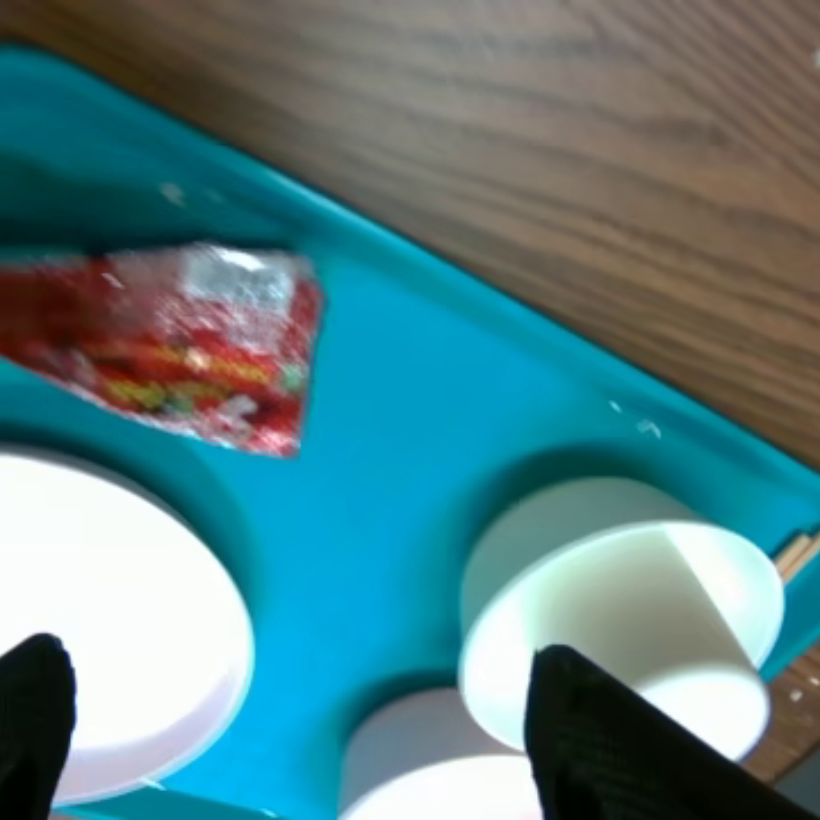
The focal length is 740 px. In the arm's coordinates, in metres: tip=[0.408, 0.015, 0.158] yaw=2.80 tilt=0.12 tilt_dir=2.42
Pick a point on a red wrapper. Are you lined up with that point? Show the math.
Red wrapper: pixel (171, 331)
Where the gripper would land: (251, 285)
Error right in the picture ≈ -0.024 m
Error up in the picture ≈ -0.012 m
Picture right, in the arm's axes = (cos(yaw), sin(yaw)) = (cos(2.80), sin(2.80)) = (-0.942, 0.335)
Picture up, in the arm's axes = (-sin(yaw), cos(yaw)) = (-0.335, -0.942)
Move = error right * picture right + error up * picture up = -0.024 * (-0.942, 0.335) + (-0.012) * (-0.335, -0.942) = (0.027, 0.003) m
New position = tip + move = (0.408, 0.015) + (0.027, 0.003) = (0.435, 0.018) m
Length of the move = sqrt(0.027^2 + 0.003^2) = 0.027 m
Lined up (within 0.02 m)? 0.027 >= 0.02, so no
